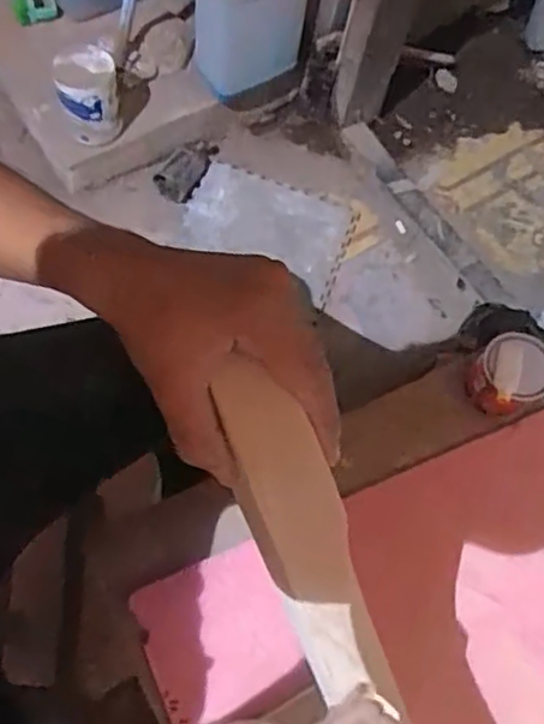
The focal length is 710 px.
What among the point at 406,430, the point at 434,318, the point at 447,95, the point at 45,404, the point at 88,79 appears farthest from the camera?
the point at 447,95

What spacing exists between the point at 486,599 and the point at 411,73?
3.704 ft

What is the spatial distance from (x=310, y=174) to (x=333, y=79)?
0.18 meters

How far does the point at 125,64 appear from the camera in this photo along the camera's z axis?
128.3 centimetres

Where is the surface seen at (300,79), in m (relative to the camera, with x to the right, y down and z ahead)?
(0.055, -0.544, 1.373)

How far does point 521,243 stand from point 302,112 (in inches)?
19.56

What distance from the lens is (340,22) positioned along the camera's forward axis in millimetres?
1212

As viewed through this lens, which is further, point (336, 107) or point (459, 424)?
point (336, 107)

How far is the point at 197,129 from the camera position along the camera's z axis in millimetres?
1327

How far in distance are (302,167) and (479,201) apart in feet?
1.15

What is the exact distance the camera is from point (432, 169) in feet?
4.62

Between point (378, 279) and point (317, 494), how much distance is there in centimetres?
103.5

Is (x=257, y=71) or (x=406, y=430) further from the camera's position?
(x=257, y=71)

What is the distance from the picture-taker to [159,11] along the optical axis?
1.35m

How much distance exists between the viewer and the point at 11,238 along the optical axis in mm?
387

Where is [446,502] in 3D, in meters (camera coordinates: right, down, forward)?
(0.178, 0.144, 0.735)

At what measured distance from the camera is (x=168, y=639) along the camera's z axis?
0.66 m

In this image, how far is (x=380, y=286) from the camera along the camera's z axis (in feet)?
4.37

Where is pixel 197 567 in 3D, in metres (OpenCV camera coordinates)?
(-0.071, 0.196, 0.680)

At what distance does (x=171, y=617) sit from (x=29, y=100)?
107.2 centimetres

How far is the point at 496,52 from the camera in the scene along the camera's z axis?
151.0 cm

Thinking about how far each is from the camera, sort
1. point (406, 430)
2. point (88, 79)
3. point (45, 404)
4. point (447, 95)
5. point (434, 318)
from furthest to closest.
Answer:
1. point (447, 95)
2. point (434, 318)
3. point (88, 79)
4. point (406, 430)
5. point (45, 404)

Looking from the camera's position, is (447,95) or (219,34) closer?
(219,34)
